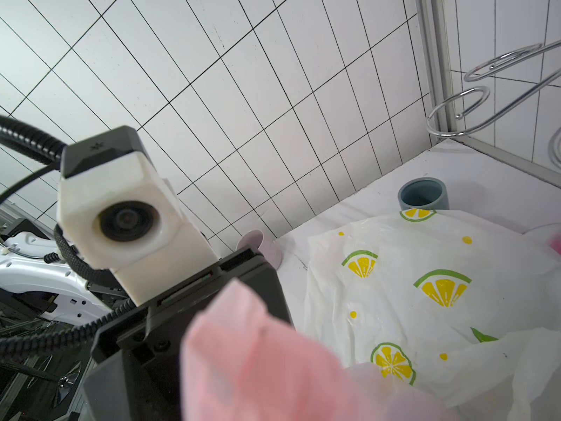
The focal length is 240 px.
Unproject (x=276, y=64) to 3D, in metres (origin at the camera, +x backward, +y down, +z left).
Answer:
(-0.508, -0.293, 0.011)

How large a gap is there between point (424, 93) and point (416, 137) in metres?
0.103

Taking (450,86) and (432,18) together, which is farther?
(450,86)

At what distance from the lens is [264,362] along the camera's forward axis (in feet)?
0.248

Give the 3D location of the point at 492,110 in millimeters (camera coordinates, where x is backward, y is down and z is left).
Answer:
(-514, -187, -423)

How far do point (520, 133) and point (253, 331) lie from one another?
0.635 m

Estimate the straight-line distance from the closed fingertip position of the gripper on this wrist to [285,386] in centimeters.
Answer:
2.6

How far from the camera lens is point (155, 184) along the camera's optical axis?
0.260 feet

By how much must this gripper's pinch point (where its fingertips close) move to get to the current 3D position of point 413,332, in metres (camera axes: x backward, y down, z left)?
(-0.295, 0.128, -0.215)

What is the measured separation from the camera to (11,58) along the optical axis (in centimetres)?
39.0

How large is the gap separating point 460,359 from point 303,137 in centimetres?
48.5

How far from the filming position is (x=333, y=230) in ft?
1.955

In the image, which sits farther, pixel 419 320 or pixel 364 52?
pixel 364 52

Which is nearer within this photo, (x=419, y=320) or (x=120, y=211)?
(x=120, y=211)

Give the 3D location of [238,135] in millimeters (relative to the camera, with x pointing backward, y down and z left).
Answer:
(-567, -171, 105)

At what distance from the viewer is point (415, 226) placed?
44.8cm

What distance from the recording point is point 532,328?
1.099 feet

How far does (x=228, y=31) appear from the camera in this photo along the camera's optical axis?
457mm

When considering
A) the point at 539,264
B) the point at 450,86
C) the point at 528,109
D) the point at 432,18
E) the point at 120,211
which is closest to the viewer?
the point at 120,211

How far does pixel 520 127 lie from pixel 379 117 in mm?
254

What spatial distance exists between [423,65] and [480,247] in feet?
1.368

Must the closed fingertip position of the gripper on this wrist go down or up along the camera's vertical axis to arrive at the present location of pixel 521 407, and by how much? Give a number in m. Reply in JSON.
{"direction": "down", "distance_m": 0.160}

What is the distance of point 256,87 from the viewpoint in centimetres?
52.3

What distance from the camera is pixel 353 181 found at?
0.702m

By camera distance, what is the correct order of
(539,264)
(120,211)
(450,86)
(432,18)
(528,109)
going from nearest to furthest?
(120,211) → (539,264) → (528,109) → (432,18) → (450,86)

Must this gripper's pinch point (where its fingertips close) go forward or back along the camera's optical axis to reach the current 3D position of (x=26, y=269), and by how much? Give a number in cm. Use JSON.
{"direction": "forward", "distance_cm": 17.1}

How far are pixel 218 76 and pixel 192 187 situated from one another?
261mm
